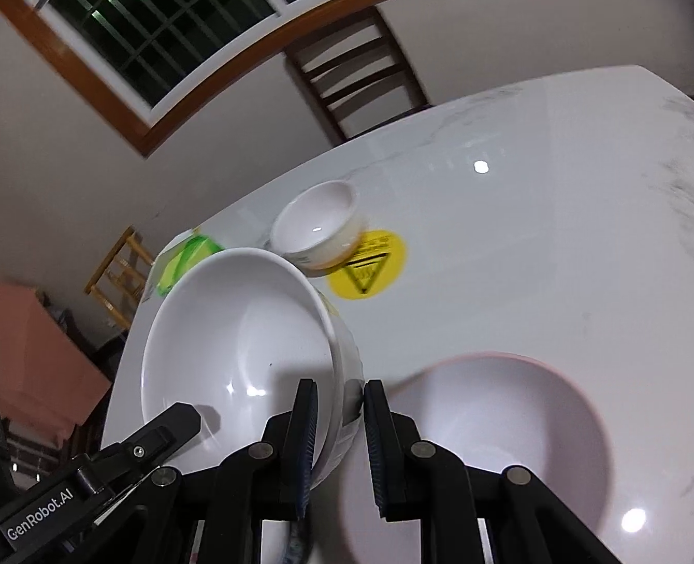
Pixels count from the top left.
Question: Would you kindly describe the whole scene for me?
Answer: The view is tilted and looks across a shiny, pale marbled table, where a black gripper holds a white bowl beside a larger pale pinkish one. Farther back are a small white bowl, a green object and a round yellow sticker with a black triangle on it. Beyond the table there are wooden chairs, a plain wall and a wood-framed window with bars.

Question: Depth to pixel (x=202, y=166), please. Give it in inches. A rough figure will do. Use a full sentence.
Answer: The camera sees pixel (x=202, y=166) at a depth of 44 inches.

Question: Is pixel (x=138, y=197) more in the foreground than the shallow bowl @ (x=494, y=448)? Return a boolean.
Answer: False

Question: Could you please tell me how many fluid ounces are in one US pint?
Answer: There are 16 US fluid ounces in one US pint.

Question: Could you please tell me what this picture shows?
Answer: A black gripper is holding a white bowl by its rim over a pale marbled table, with other bowls and a round yellow sticker nearby.

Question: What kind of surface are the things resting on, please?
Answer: They are on a glossy white table with grey marbling.

